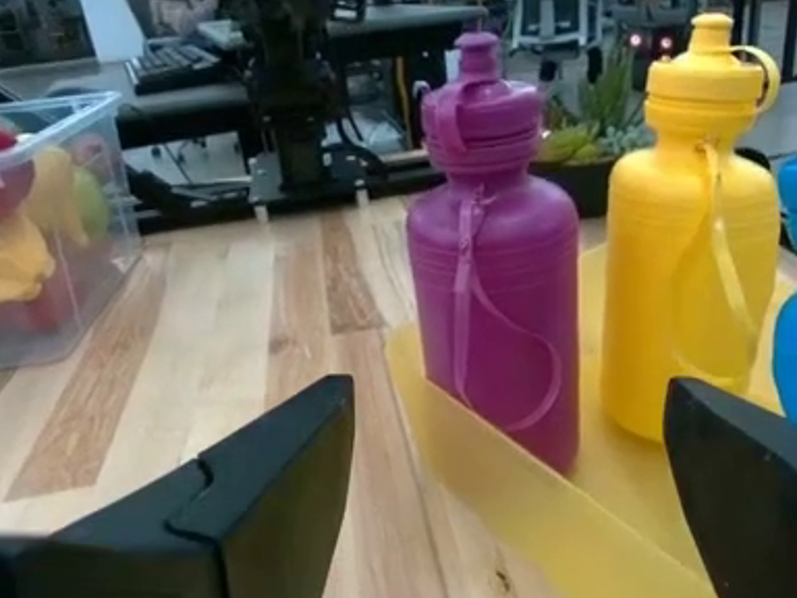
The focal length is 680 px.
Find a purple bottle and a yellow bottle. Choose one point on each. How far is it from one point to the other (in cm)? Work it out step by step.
Purple bottle: at (495, 225), depth ≈ 25.9 cm
Yellow bottle: at (692, 196), depth ≈ 28.0 cm
Offset in the image plane ≈ 8.5 cm
Depth offset = 28.0 - 25.9 = 2.1 cm
Straight-line distance = √(offset in the image plane² + depth offset²) = √(8.5² + 2.1²) = 8.8 cm
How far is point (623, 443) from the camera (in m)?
0.345
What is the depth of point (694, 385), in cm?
10.0
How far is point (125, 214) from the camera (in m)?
0.612
